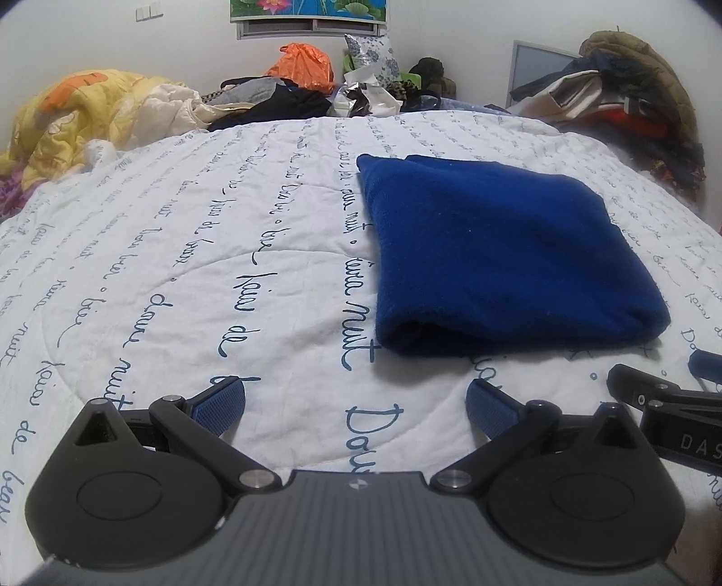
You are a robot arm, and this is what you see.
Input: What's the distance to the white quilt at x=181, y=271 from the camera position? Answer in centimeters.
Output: 22.0
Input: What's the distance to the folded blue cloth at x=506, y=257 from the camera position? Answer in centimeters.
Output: 18.4
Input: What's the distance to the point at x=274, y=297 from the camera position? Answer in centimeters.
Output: 19.8
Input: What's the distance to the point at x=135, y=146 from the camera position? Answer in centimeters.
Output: 61.8
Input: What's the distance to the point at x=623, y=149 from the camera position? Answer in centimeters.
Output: 115.0
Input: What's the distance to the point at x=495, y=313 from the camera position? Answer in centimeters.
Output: 15.6
